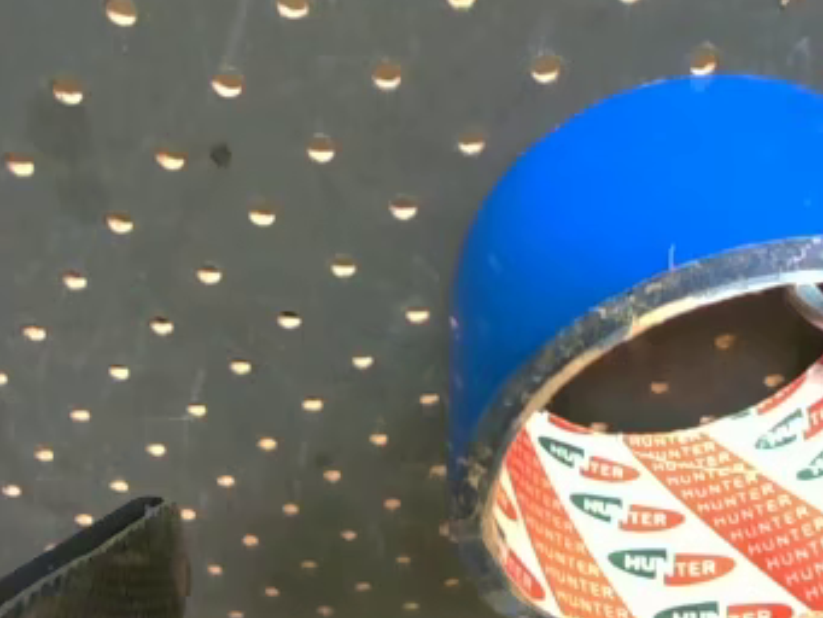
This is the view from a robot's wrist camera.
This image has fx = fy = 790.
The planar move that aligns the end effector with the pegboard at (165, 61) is 2.3 inches to the left and 1.6 inches up.
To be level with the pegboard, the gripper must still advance 2.2 inches.
